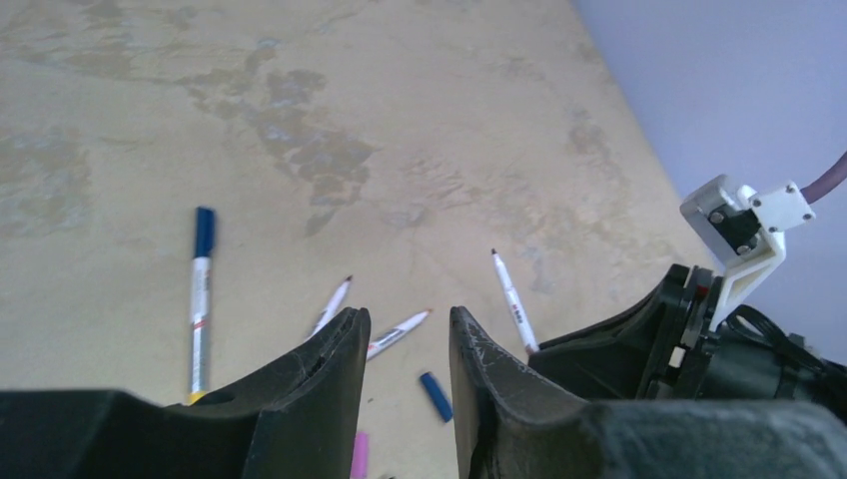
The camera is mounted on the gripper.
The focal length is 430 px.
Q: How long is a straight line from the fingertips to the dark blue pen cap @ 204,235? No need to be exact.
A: Approximately 229mm
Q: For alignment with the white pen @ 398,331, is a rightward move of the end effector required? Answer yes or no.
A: No
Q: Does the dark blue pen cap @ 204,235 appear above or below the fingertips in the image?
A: Above
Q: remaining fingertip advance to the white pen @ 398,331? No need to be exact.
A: Approximately 107mm
